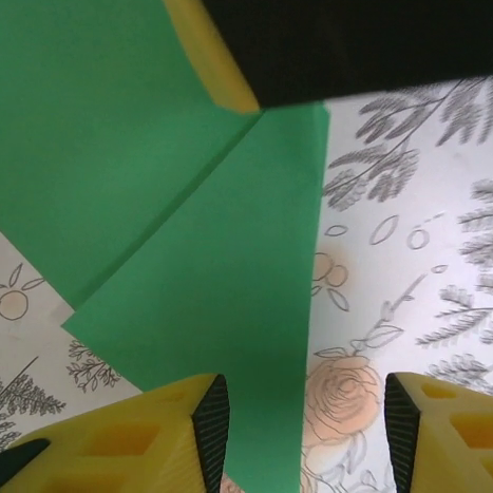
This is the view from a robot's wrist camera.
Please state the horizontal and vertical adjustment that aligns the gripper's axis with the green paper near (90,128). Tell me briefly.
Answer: Go 6 centimeters left and 5 centimeters up.
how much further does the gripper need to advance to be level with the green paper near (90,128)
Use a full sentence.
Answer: Measured along the approach axis, the fingertips are short of the green paper near (90,128) by 5 centimeters.
